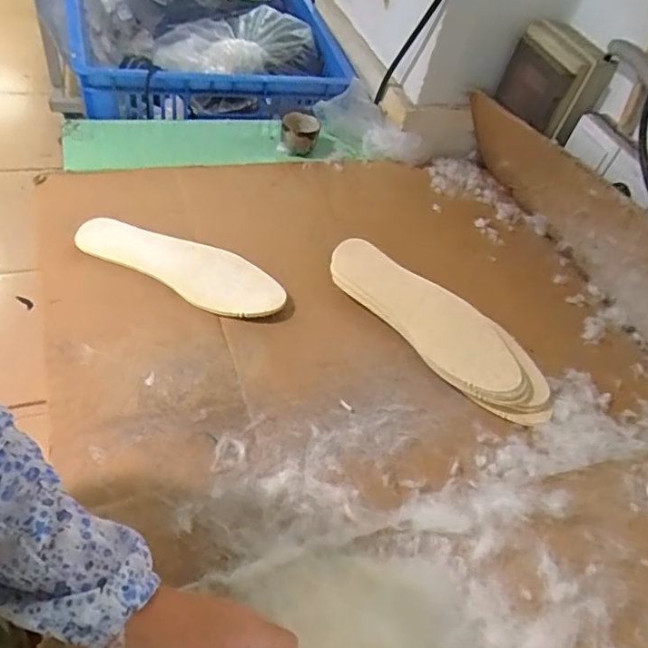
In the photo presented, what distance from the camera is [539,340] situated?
74.1 centimetres

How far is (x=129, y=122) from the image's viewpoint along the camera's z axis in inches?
34.64

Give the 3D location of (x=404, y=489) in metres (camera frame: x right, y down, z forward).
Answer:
(0.079, 0.162, 0.526)

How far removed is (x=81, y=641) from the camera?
0.309 meters

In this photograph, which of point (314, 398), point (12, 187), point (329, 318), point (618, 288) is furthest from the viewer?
point (12, 187)

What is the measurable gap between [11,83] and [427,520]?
7.878 feet

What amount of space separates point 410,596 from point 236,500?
17.3 centimetres

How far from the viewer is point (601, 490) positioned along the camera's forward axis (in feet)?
1.648

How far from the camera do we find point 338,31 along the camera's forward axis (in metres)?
1.049

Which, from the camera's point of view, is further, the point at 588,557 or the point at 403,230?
the point at 403,230

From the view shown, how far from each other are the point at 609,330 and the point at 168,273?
60.2 cm

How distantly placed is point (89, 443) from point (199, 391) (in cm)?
11.5

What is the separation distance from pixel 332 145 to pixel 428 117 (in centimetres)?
16.5

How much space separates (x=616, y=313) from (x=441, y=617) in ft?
1.753

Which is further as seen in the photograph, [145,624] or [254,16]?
[254,16]

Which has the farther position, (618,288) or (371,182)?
(371,182)

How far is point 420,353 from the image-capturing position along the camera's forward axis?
0.640m

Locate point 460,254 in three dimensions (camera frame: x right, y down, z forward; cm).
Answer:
(20.4, -10.4, 80.4)

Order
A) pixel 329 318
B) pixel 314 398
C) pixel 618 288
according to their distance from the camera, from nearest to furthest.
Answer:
pixel 314 398 < pixel 329 318 < pixel 618 288

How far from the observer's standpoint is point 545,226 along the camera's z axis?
875 mm

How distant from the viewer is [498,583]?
43.5 cm

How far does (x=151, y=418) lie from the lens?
0.536m

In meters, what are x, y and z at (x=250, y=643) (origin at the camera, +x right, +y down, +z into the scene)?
(-0.046, 0.200, 0.337)
